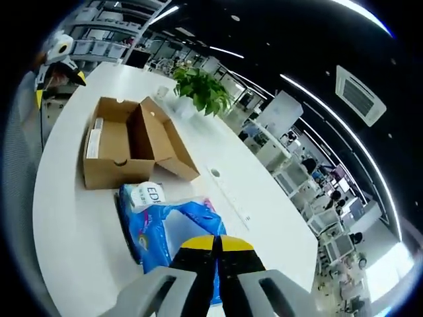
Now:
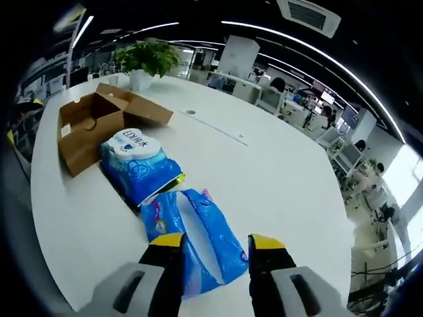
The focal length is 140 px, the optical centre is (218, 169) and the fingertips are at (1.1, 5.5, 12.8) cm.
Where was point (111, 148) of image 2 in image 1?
[132, 201]
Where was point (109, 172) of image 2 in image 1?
[122, 214]
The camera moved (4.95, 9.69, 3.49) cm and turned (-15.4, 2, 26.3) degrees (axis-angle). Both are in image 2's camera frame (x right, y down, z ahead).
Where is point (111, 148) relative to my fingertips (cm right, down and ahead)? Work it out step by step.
In image 1: (132, 201)
Lens distortion: too large to triangulate
Estimated depth ≈ 17.4 cm
Right of the camera ≈ -17.0 cm
Down from the camera ≈ -3.4 cm
From the fingertips = (right, down, depth) - fingertips = (-17.0, -3.4, 17.4) - (1.1, 5.5, 12.8) = (-18.1, -8.9, 4.6) cm
If I closed now, would that point be between the fingertips? no
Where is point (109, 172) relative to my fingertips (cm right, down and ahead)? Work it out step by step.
In image 1: (122, 214)
Lens distortion: too large to triangulate
Estimated depth ≈ 19.3 cm
Right of the camera ≈ -19.2 cm
Down from the camera ≈ 0.4 cm
From the fingertips = (right, down, depth) - fingertips = (-19.2, 0.4, 19.3) - (1.1, 5.5, 12.8) = (-20.3, -5.1, 6.5) cm
If I closed now, would that point be between the fingertips? no
